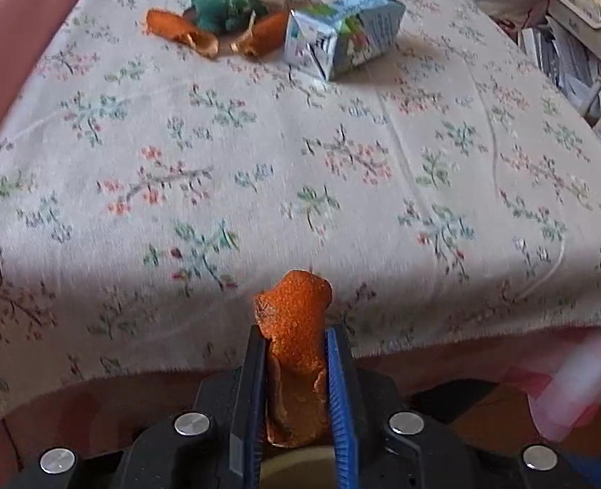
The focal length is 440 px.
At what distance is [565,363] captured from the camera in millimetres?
394

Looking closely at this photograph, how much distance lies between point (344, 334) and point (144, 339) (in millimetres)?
137

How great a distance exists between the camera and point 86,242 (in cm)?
18.3

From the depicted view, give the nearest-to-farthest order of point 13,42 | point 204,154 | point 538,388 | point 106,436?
point 204,154, point 13,42, point 106,436, point 538,388

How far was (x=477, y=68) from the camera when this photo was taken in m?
0.397

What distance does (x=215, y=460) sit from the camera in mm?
72

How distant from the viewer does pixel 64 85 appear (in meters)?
0.252

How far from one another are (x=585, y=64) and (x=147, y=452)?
48.37 inches

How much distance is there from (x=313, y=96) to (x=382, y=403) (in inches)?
9.90

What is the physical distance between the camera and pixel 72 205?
194 millimetres

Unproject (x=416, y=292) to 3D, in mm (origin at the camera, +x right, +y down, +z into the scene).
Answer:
(60, 25, 223)

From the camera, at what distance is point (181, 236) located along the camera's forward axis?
197mm

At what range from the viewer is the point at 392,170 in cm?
26.2

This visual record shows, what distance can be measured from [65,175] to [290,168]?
0.403 feet

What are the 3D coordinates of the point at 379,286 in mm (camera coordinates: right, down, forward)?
(39, 21, 216)

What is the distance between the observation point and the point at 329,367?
0.107 meters

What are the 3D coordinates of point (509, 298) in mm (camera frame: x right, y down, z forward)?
(128, 34, 249)

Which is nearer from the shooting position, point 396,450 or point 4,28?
point 396,450

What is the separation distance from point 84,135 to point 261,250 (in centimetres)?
12.8

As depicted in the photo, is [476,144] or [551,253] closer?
[551,253]

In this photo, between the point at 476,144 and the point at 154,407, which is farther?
the point at 154,407

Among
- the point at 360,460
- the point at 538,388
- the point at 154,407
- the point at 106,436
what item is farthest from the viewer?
the point at 538,388

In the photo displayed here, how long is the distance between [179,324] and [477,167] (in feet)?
0.710
